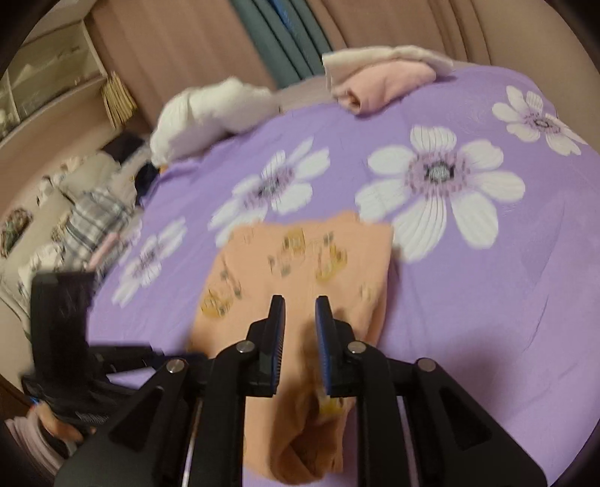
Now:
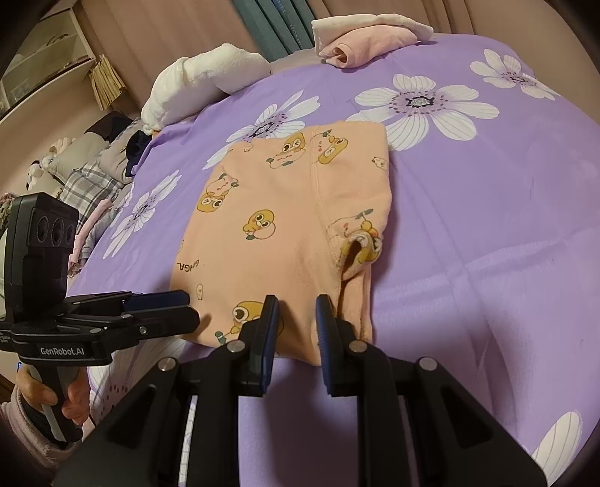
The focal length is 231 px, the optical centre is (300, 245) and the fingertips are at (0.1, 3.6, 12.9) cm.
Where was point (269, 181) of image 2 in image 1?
[268, 292]
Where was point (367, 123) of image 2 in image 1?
[371, 225]
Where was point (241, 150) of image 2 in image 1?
[242, 239]
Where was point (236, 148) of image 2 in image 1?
[237, 235]
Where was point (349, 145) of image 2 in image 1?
[347, 264]
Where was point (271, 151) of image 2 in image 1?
[272, 246]
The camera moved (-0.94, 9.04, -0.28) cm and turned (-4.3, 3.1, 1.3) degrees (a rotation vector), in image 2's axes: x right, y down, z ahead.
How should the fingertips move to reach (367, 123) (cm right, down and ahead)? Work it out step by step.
Match in image 1: (371, 225)
Lens distortion: too large to triangulate
Depth: about 18.0 cm
Right of the camera: about 6.0 cm
Down from the camera: about -11.0 cm
Offset = (right, down, depth) - fingertips = (6.0, -11.0, 18.0) - (0.1, 3.6, 12.9) = (5.9, -14.6, 5.1) cm
Between the fingers? no
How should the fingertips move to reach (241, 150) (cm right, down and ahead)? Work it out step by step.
Match in image 1: (242, 239)
Lens distortion: too large to triangulate
Depth: about 25.7 cm
Right of the camera: about -7.1 cm
Down from the camera: about -11.6 cm
Offset = (right, down, depth) - fingertips = (-7.1, -11.6, 25.7) - (0.1, 3.6, 12.9) = (-7.2, -15.2, 12.8) cm
Between the fingers? no
